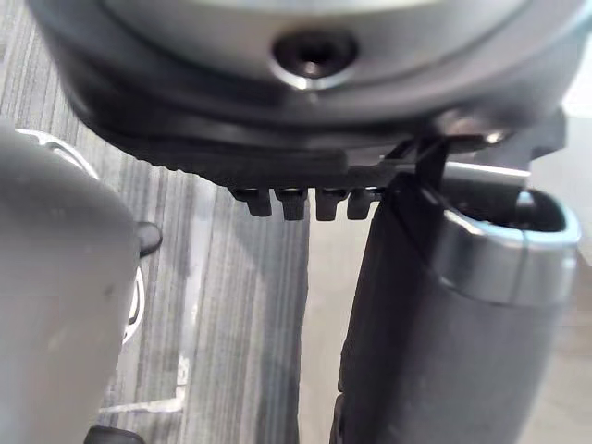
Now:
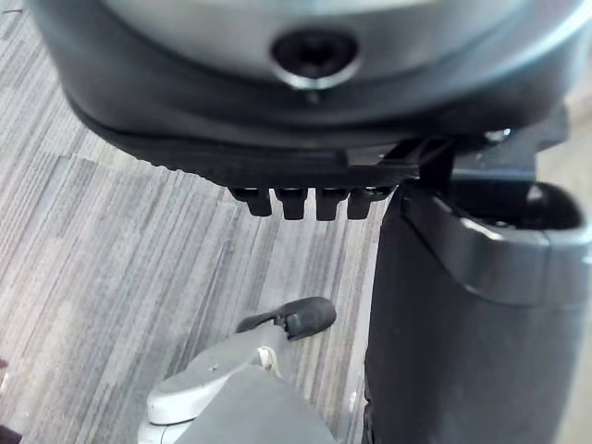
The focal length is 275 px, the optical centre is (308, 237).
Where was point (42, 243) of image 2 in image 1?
out of view
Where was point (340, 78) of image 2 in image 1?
moved
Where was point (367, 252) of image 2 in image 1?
hidden
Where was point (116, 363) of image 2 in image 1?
out of view
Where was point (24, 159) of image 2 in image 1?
out of view
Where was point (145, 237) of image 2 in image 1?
out of view
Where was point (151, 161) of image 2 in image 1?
on the gripper
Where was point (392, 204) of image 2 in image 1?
on the gripper
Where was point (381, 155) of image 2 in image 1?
on the gripper
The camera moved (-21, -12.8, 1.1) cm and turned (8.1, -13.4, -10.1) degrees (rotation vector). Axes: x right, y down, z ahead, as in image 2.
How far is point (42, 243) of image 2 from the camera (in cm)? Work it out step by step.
Same point in image 1: out of view, so can't triangulate
Depth by eye ~ 51.3 cm
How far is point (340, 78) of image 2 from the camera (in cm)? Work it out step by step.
Same point in image 1: it moved, so can't triangulate
Depth by eye ~ 4.4 cm
